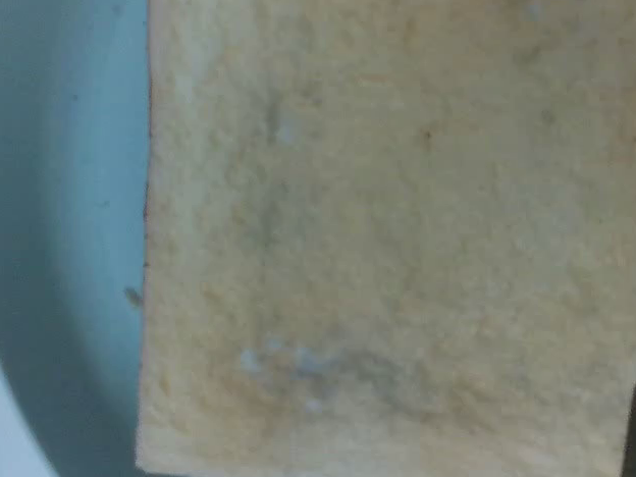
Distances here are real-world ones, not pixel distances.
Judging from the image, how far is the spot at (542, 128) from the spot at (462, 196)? The 3D distance between the spot at (542, 128) and the spot at (462, 196) comes to 18 millimeters.
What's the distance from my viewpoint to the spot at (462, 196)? The distance between the lens and the spot at (462, 196) is 153 millimeters.
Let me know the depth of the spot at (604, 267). The distance from the camera to the spot at (604, 267) is 147 millimeters.
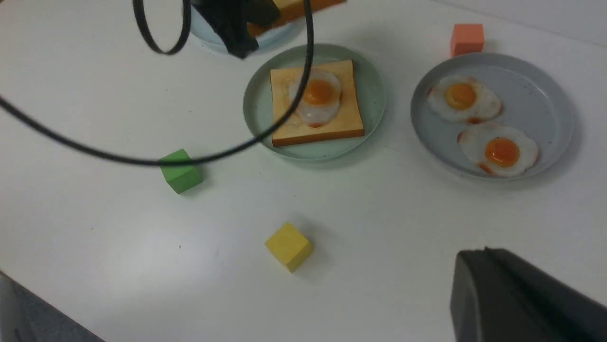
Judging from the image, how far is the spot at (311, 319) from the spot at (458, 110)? The 3D distance between the spot at (311, 319) and the spot at (458, 110) comes to 311 millimeters.
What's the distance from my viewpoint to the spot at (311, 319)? The distance between the lens and the spot at (311, 319) is 451 millimeters.
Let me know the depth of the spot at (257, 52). The distance from the camera to the spot at (257, 52) is 636 millimeters.
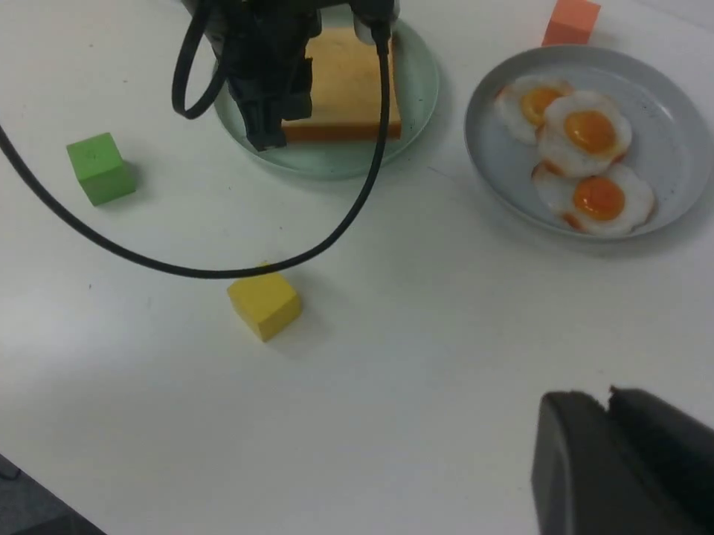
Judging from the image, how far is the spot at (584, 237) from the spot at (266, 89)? The 3D distance between the spot at (584, 237) and the spot at (266, 89) comes to 257 millimeters.
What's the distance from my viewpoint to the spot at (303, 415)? The distance between the lens and the spot at (303, 415) is 453 millimeters.
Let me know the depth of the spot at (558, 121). The distance from the camera to the spot at (558, 121) is 555 millimeters.
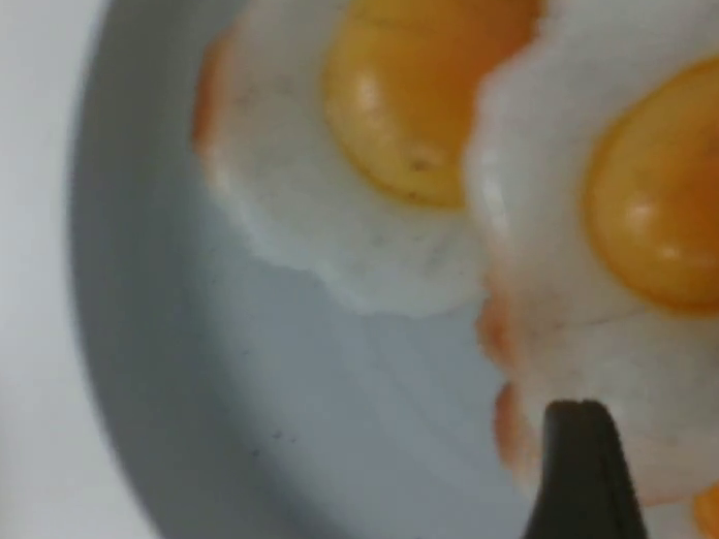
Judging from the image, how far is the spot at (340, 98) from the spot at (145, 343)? The 3D distance between the spot at (340, 98) and the spot at (145, 343) comes to 57 millimeters.
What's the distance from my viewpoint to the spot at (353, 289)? The distance between the lens and the spot at (353, 289) is 162 millimeters.
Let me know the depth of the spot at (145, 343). The distance from the camera to the spot at (145, 343) is 169 millimeters.
